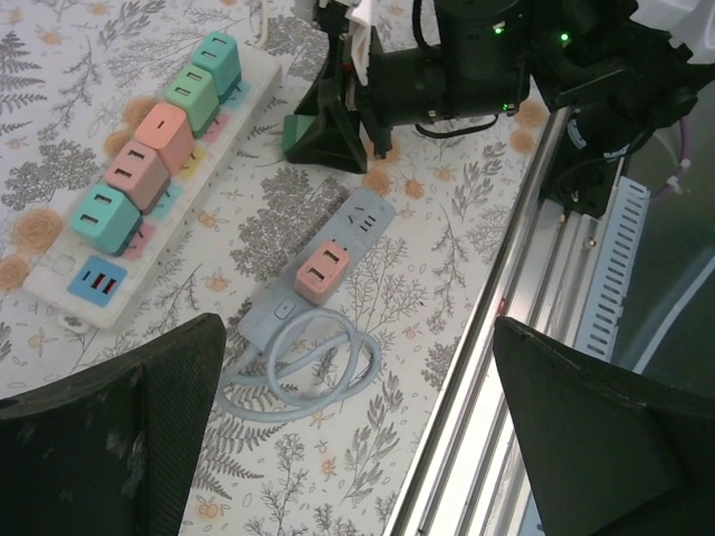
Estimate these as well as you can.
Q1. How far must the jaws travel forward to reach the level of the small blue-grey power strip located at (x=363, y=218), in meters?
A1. 0.208 meters

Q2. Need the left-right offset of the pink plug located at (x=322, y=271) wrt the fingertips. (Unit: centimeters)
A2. 2.6 centimeters left

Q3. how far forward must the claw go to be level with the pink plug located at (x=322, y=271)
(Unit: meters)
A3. 0.127 meters

